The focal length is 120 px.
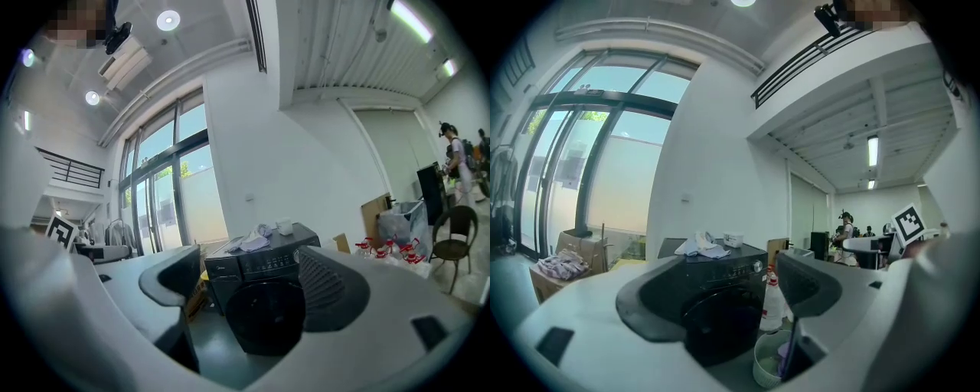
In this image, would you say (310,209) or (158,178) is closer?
(310,209)

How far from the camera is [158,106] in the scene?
2.594 metres

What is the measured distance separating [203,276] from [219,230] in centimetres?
86.6

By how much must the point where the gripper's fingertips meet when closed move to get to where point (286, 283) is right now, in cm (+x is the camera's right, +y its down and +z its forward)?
(18.3, 36.0, 32.2)

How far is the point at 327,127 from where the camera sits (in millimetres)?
1341

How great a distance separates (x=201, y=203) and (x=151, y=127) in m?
3.333

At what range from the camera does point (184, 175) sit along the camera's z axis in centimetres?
214.8

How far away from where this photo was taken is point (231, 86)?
5.911ft

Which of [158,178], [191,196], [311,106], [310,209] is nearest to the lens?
[310,209]

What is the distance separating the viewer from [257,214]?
4.531 ft

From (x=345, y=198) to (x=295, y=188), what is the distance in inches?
26.35

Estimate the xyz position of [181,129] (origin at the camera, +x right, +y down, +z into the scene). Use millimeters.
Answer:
(-1611, -1533, 2399)

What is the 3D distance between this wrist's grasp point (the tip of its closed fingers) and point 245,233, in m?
1.350

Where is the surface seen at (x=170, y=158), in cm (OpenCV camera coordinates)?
(-170.5, -76.5, 224.2)

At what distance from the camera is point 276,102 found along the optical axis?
147.9 centimetres

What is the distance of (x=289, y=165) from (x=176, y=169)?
2160 mm

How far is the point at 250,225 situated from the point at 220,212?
67.6 cm

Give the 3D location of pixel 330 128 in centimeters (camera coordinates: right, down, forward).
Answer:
(120.0, -91.6, 133.0)

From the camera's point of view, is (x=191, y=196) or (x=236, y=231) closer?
(x=236, y=231)

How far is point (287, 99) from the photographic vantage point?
4.485ft

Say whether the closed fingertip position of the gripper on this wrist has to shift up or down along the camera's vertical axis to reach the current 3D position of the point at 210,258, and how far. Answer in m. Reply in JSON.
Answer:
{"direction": "down", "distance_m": 0.304}

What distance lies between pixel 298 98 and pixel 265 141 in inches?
37.21

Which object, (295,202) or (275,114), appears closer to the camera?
(295,202)

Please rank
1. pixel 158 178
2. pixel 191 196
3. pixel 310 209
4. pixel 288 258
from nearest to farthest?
pixel 288 258 → pixel 310 209 → pixel 191 196 → pixel 158 178

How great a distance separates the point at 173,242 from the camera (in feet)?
6.579

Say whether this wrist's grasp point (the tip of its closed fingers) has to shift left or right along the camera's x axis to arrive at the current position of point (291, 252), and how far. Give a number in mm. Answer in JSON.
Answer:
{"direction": "right", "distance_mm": 204}

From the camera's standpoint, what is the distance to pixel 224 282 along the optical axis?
50.8 cm
